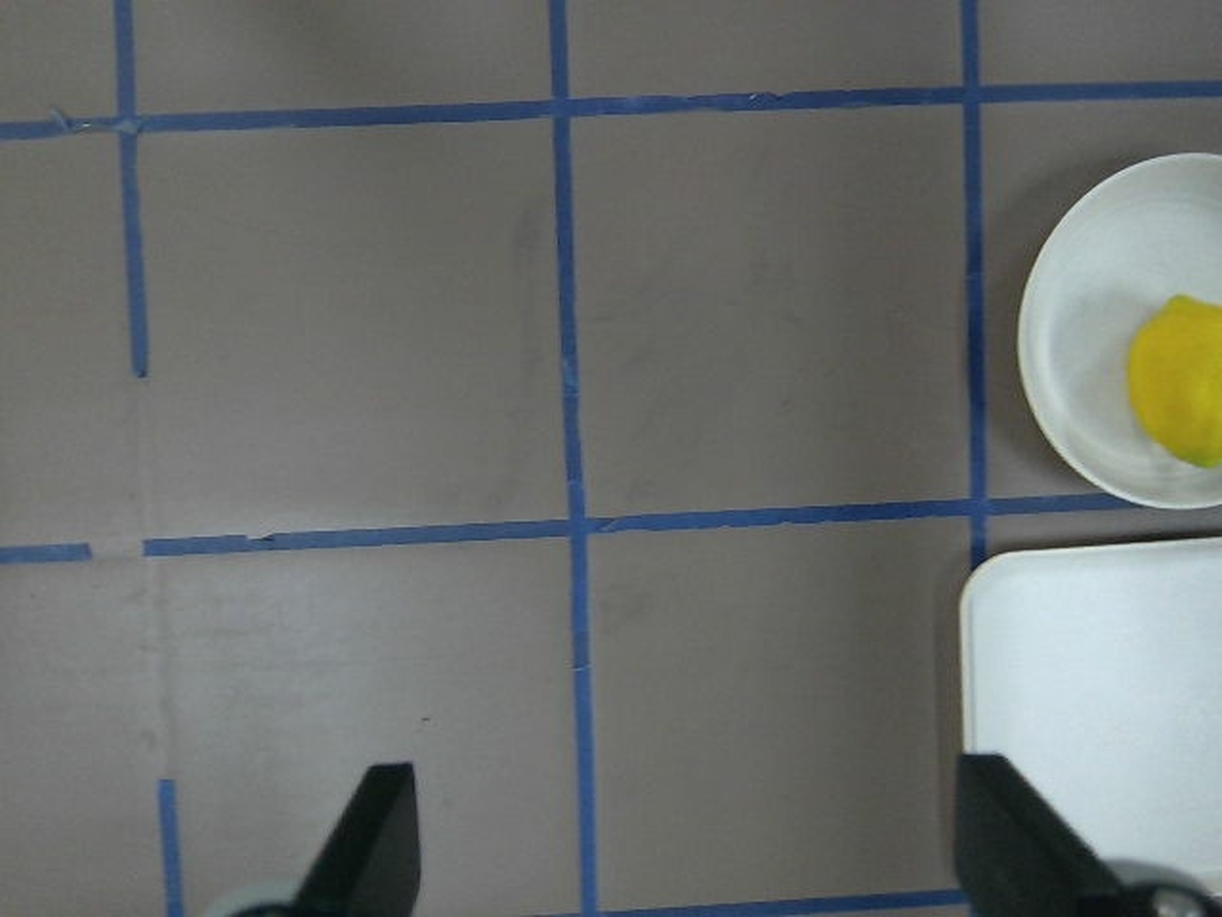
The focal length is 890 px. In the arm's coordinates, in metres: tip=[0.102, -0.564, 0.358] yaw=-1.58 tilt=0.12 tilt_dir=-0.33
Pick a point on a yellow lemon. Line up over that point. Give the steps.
Yellow lemon: at (1179, 381)
Where the gripper would land: (615, 556)
Error right in the picture ≈ 0.302 m
Error up in the picture ≈ 0.093 m
Picture right, in the arm's axes = (cos(yaw), sin(yaw)) = (cos(-1.58), sin(-1.58)) = (-0.009, -1.000)
Picture up, in the arm's axes = (-sin(yaw), cos(yaw)) = (1.000, -0.009)
Move = error right × picture right + error up × picture up = 0.302 × (-0.009, -1.000) + 0.093 × (1.000, -0.009) = (0.090, -0.303) m
Goal = tip + move = (0.102, -0.564) + (0.090, -0.303) = (0.192, -0.867) m
Length of the move = √(0.090² + (-0.303)²) = 0.316 m
Lined up before moving (within 0.02 m)? 0.316 ≥ 0.02, so no
